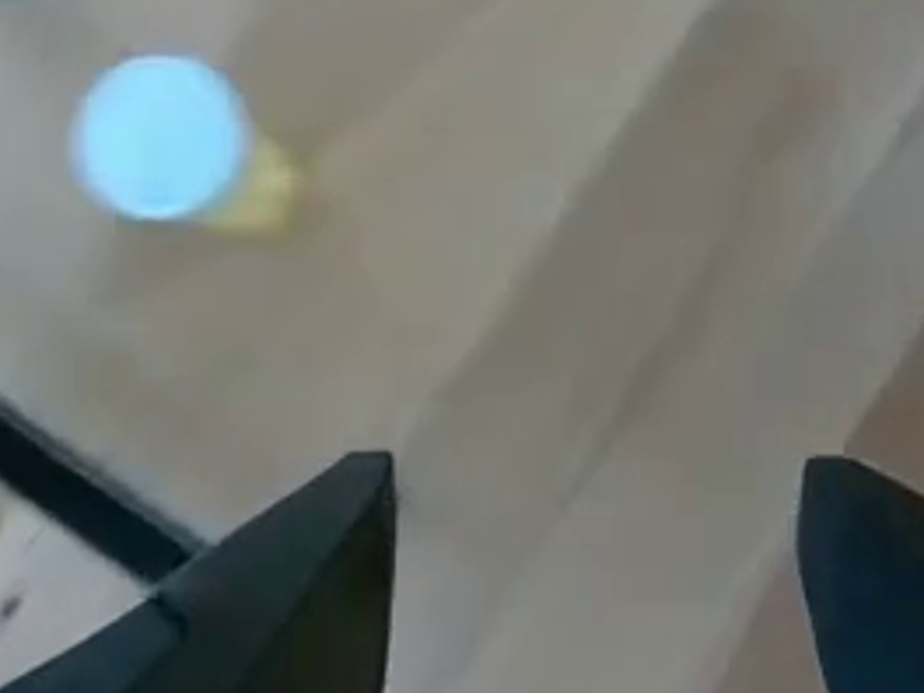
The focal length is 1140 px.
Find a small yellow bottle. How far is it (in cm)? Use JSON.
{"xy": [176, 162], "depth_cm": 18.0}
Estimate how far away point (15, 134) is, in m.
0.24
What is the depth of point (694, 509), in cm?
38.4
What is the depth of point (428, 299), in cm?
24.0
